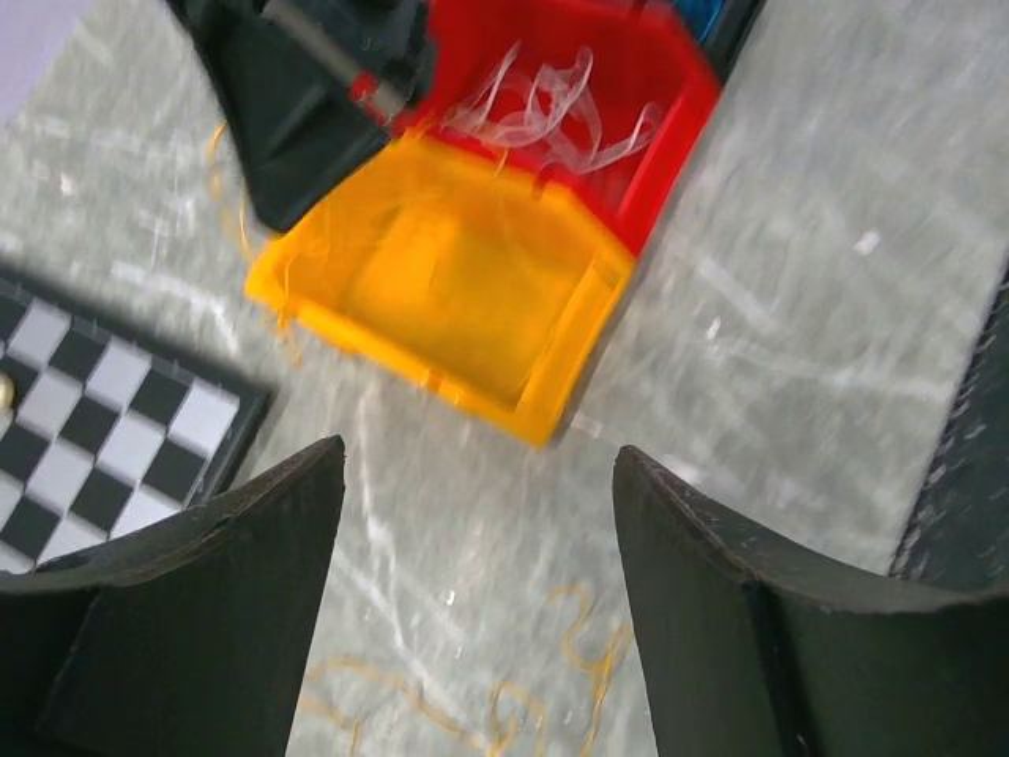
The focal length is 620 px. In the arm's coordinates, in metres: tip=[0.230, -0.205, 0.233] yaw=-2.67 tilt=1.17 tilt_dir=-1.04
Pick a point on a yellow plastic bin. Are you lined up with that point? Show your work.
Yellow plastic bin: pixel (446, 268)
Where the gripper would land, going straight down: (551, 518)
Error right in the image ≈ -0.065 m
Error up in the image ≈ 0.159 m
Image right, in the arm's axes = (cos(yaw), sin(yaw)) = (cos(-2.67), sin(-2.67)) = (-0.891, -0.454)
Image up, in the arm's axes = (-sin(yaw), cos(yaw)) = (0.454, -0.891)
Move = error right × image right + error up × image up = -0.065 × (-0.891, -0.454) + 0.159 × (0.454, -0.891) = (0.130, -0.112) m
Goal = tip + move = (0.230, -0.205) + (0.130, -0.112) = (0.360, -0.317) m
Length of the move = √(0.130² + (-0.112)²) = 0.172 m
Lined up (within 0.02 m)? 0.172 ≥ 0.02, so no
